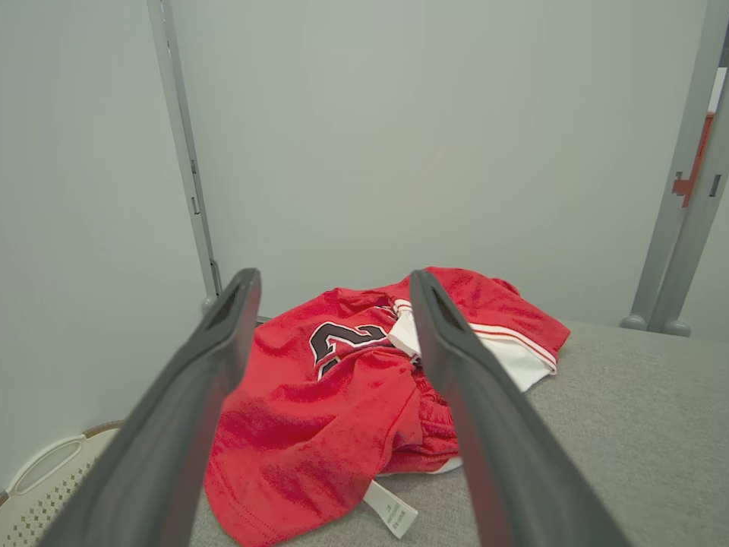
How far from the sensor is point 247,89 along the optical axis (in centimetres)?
75.4

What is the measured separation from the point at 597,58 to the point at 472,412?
705mm

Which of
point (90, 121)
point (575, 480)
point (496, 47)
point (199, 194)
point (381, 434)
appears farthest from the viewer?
point (199, 194)

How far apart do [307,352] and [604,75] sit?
0.616 m

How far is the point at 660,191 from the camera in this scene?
631 mm

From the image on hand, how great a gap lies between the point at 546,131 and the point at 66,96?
731 millimetres

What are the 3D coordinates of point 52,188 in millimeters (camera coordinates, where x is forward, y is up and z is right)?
(447, 115, -422)

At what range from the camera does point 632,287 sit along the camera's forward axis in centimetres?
70.2

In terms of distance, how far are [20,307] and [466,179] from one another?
731 millimetres

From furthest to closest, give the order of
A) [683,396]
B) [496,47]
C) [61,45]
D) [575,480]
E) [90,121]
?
[496,47], [90,121], [61,45], [683,396], [575,480]

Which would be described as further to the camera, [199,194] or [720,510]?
[199,194]

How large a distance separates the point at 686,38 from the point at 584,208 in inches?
10.71

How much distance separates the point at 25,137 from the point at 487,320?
58.8 centimetres

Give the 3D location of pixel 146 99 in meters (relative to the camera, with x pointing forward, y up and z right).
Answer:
(0.556, 0.286, -0.355)

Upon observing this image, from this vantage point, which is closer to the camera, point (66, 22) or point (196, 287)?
point (66, 22)

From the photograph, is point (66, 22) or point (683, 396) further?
point (66, 22)

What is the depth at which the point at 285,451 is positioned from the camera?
0.848 feet

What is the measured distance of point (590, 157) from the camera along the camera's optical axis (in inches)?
25.18

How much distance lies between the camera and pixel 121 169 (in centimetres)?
53.7

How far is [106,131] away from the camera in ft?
1.657

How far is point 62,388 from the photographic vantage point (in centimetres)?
50.0

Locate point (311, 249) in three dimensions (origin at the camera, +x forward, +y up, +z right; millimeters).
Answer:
(868, 57, -125)

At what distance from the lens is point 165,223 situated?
0.632 m
